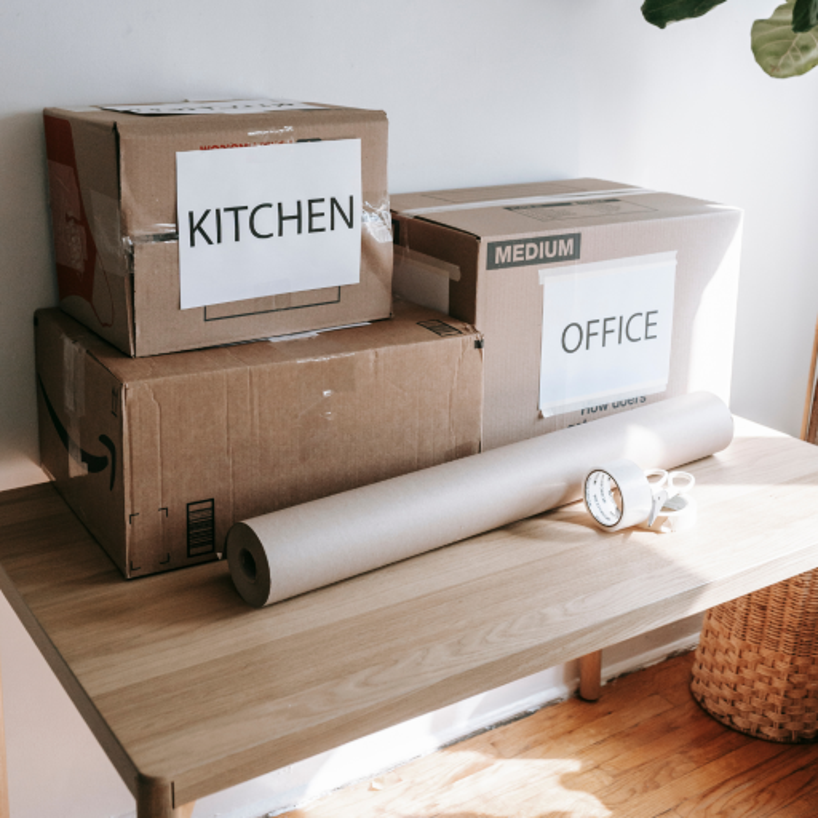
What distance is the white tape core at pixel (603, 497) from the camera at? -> roughly 195.4 cm
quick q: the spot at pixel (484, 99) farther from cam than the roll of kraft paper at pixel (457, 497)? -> yes
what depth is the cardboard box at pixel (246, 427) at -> roughly 179.0 cm
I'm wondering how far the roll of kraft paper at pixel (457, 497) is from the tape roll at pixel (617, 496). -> roughly 27.6 cm
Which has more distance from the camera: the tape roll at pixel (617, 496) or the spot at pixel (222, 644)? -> the tape roll at pixel (617, 496)
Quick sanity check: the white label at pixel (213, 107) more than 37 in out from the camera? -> yes
